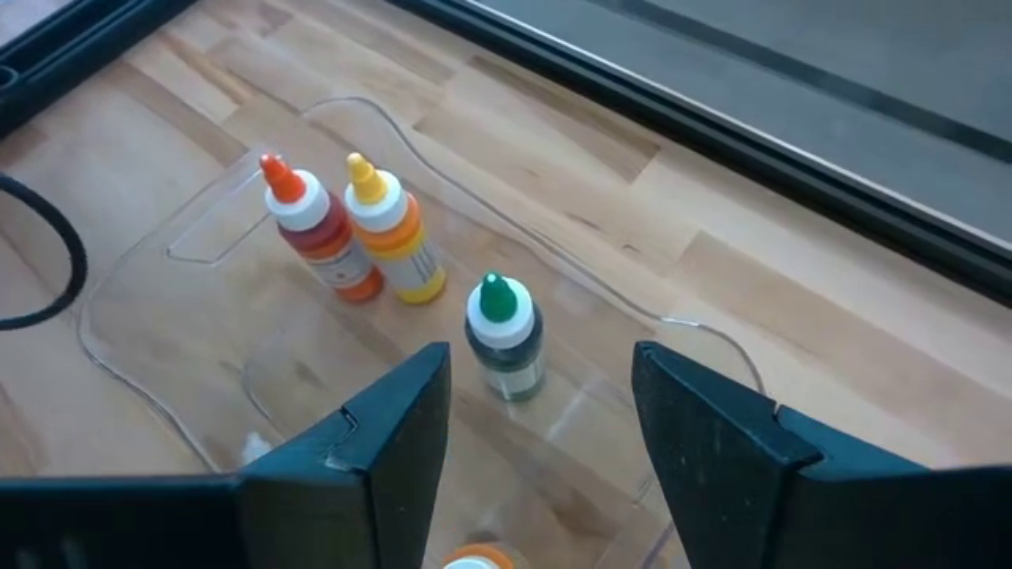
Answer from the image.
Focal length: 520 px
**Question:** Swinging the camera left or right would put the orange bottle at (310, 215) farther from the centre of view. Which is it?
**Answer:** right

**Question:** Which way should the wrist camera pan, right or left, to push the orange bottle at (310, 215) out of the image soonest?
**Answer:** right

